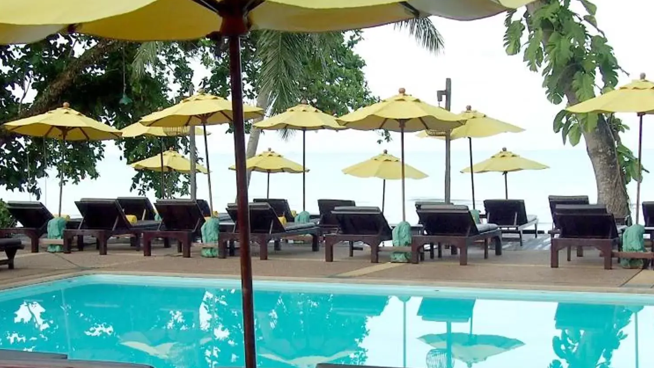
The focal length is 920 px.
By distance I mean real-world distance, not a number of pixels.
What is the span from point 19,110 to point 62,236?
7.51 meters

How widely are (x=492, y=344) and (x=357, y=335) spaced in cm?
135

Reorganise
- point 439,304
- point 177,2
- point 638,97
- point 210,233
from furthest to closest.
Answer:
1. point 210,233
2. point 638,97
3. point 439,304
4. point 177,2

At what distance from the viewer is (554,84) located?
13.8m

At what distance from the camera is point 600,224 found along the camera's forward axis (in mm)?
11700

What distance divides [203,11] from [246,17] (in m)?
0.41

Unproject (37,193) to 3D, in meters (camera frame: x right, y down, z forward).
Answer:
(-7.57, 0.27, 24.47)

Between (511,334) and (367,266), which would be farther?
(367,266)

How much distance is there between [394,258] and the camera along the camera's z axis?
13.2 meters

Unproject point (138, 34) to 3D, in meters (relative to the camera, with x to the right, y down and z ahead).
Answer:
(-0.77, -0.61, 3.85)

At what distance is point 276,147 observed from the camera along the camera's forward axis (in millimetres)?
56726

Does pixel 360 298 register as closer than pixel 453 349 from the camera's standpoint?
No

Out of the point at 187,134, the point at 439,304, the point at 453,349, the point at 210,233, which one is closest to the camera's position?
the point at 453,349

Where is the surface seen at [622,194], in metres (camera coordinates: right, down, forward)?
(4.87, 0.17, 14.87)

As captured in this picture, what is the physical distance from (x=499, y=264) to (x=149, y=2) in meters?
10.5

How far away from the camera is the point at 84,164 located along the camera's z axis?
2427 cm

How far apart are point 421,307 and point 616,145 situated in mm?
6583

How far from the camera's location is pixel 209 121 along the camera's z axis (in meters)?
16.1

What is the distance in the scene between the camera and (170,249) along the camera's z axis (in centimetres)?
1610

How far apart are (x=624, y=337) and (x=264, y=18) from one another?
5541 millimetres

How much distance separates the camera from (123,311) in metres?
10.2

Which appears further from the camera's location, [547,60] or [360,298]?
[547,60]

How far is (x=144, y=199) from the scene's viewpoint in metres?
18.2
